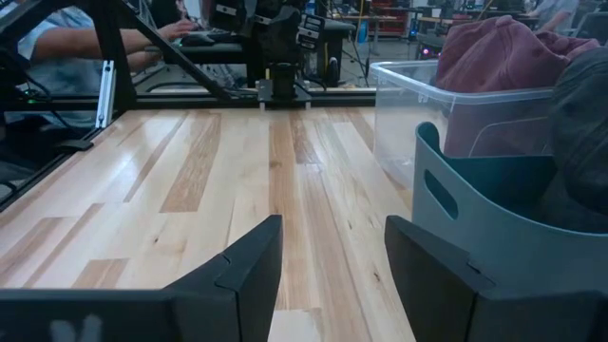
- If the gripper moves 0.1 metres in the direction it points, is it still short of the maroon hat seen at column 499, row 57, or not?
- yes
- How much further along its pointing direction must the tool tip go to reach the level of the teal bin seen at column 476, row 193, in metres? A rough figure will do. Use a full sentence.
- The remaining forward travel before the fingers are even with the teal bin seen at column 476, row 193 is 0.09 metres.
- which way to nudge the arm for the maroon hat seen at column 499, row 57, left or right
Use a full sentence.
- Horizontally, the maroon hat seen at column 499, row 57 is offset from the gripper to the right.
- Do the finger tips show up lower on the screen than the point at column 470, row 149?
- Yes.
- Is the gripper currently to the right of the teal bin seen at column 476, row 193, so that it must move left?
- no
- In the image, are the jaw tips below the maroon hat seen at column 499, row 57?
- Yes.
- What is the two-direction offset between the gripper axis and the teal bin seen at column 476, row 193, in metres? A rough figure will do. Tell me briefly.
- It's 0.10 metres right and 0.03 metres down.
